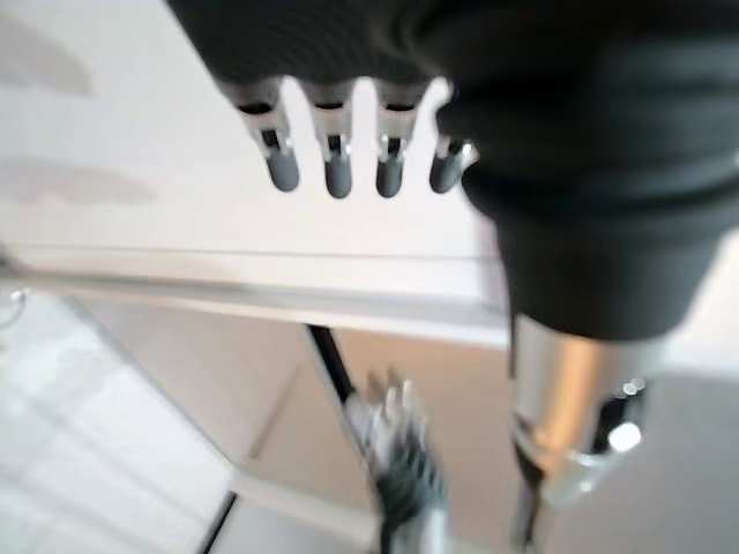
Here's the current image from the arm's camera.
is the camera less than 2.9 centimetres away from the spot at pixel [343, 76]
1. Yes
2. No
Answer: 2.
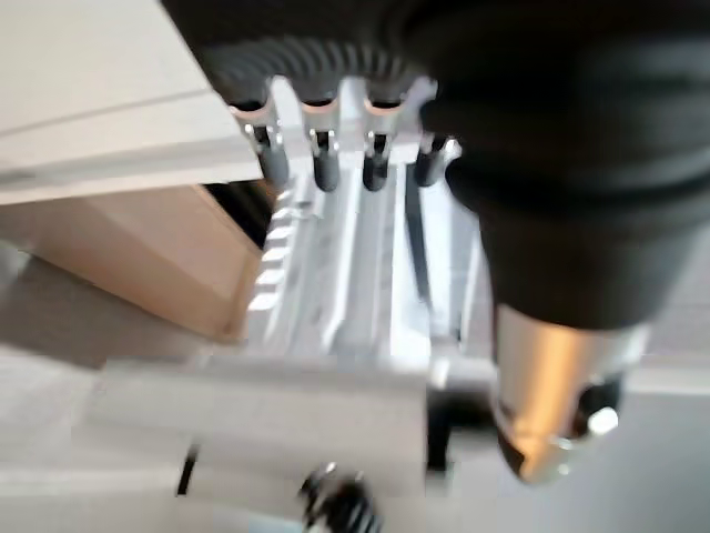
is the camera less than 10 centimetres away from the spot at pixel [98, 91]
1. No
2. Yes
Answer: 1.
